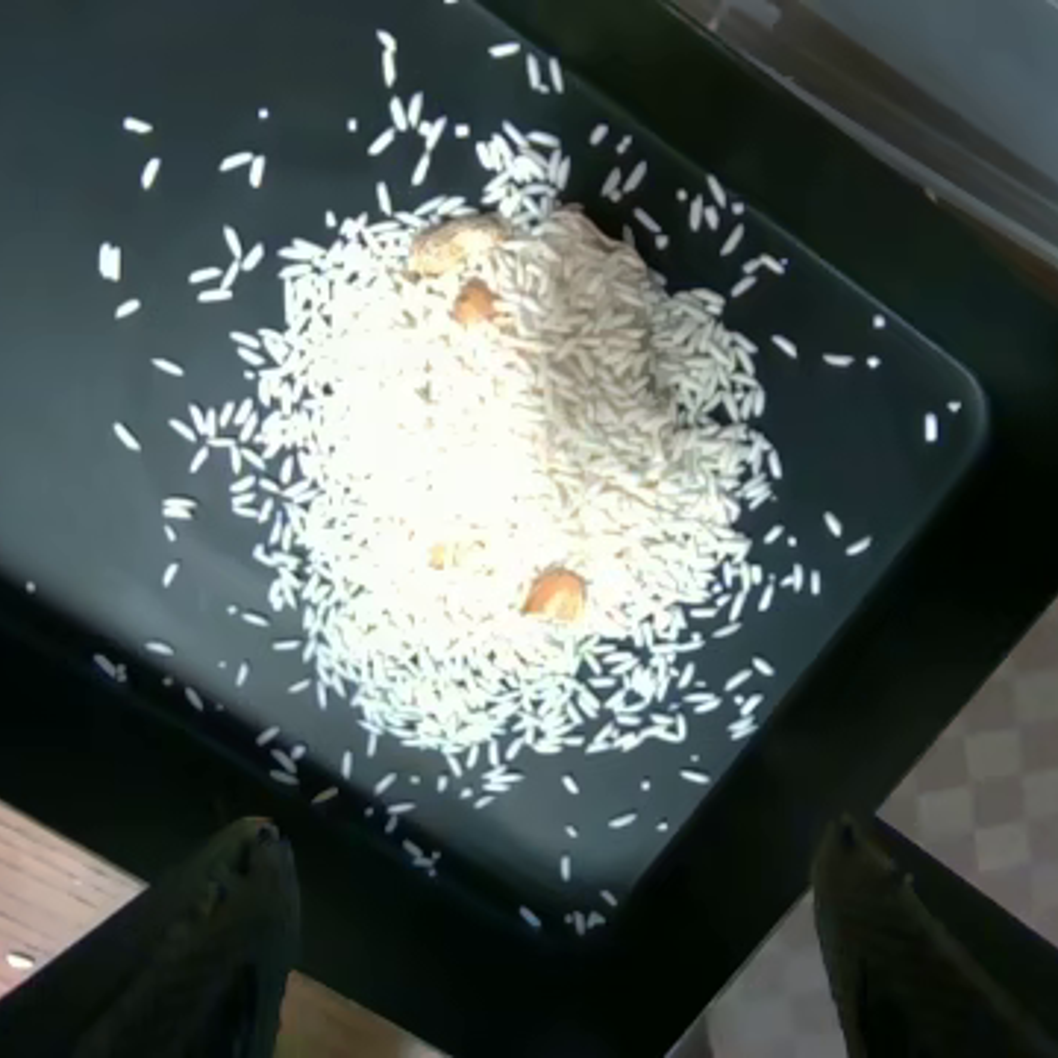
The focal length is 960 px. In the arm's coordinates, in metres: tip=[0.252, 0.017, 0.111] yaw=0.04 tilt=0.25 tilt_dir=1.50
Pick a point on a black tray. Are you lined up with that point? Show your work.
Black tray: at (424, 944)
Where the gripper would land: (526, 579)
Gap right in the image ≈ -0.023 m
Gap up in the image ≈ -0.085 m
Image right, in the arm's axes = (cos(yaw), sin(yaw)) = (cos(0.04), sin(0.04)) = (0.999, 0.040)
Image up, in the arm's axes = (-sin(yaw), cos(yaw)) = (-0.040, 0.999)
Move = gap right × image right + gap up × image up = -0.023 × (0.999, 0.040) + (-0.085) × (-0.040, 0.999) = (-0.020, -0.086) m
New position = tip + move = (0.252, 0.017) + (-0.020, -0.086) = (0.232, -0.069) m
Distance to move = √((-0.020)² + (-0.086)²) = 0.088 m
Lined up (within 0.02 m)? 0.088 ≥ 0.02, so no
